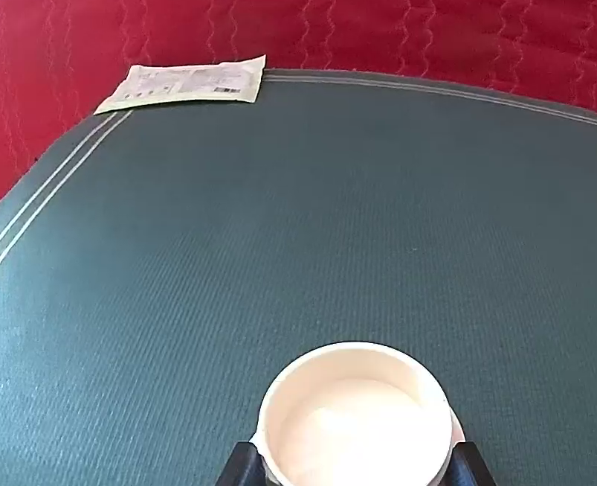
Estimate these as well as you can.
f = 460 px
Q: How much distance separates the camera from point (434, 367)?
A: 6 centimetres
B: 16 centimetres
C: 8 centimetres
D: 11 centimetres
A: B: 16 centimetres
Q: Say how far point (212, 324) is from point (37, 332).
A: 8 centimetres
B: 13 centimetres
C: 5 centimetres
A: A: 8 centimetres
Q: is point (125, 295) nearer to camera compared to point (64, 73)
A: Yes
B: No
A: A: Yes
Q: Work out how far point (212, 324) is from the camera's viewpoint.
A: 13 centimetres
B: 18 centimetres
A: B: 18 centimetres
